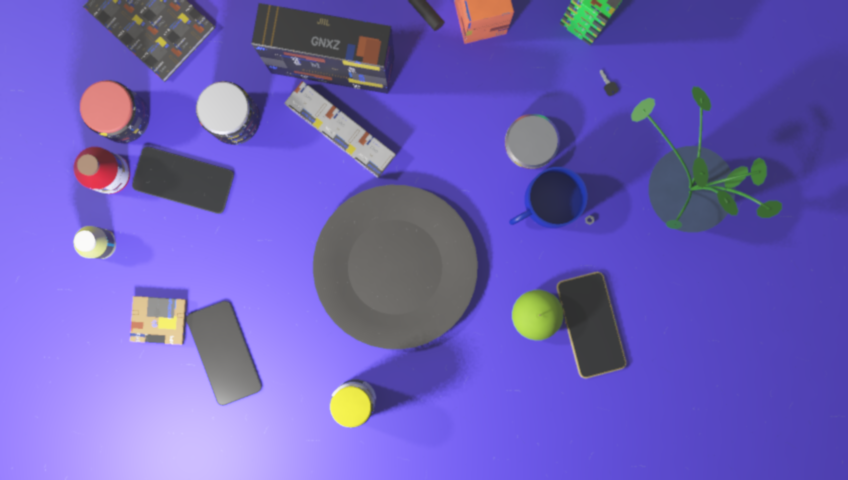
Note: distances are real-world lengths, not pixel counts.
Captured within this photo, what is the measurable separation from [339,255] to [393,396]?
0.783ft

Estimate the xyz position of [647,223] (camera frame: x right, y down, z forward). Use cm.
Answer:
(35.5, -2.6, 246.0)

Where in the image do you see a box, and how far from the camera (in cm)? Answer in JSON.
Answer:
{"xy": [158, 320], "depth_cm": 242.4}

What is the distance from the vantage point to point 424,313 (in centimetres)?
244.6

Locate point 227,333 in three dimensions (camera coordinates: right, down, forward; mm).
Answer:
(-310, 147, 2443)

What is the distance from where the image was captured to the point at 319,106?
2.425m

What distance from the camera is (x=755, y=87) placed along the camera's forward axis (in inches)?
97.17

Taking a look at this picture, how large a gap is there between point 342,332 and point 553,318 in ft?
1.102

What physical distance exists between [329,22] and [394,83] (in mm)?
312

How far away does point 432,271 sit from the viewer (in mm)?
2452

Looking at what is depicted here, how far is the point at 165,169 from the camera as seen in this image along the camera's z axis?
96.52 inches

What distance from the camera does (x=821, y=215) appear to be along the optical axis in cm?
246.1

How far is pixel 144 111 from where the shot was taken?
7.905 ft

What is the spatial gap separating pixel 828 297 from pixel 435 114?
688 mm

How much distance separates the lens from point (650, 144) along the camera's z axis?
2464 mm
